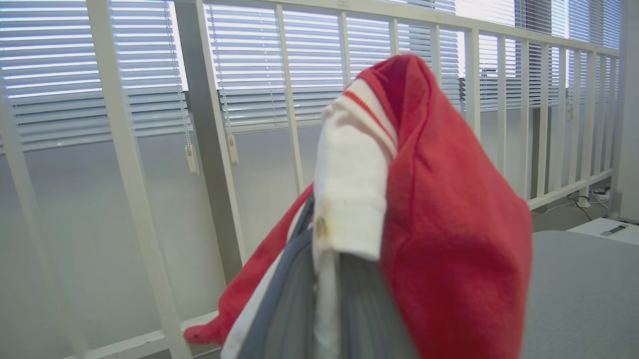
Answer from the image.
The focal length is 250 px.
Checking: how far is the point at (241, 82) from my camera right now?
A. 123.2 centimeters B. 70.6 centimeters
B. 70.6 centimeters
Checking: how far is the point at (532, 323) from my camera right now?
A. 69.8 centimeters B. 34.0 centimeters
B. 34.0 centimeters
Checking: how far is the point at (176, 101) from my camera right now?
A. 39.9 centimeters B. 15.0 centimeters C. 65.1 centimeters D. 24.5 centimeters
C. 65.1 centimeters
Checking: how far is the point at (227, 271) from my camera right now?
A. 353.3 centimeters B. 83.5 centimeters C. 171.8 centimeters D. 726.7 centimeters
B. 83.5 centimeters
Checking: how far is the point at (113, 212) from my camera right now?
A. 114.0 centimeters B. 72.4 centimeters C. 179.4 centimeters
B. 72.4 centimeters
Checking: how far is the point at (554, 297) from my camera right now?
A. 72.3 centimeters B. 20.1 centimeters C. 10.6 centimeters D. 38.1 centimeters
D. 38.1 centimeters
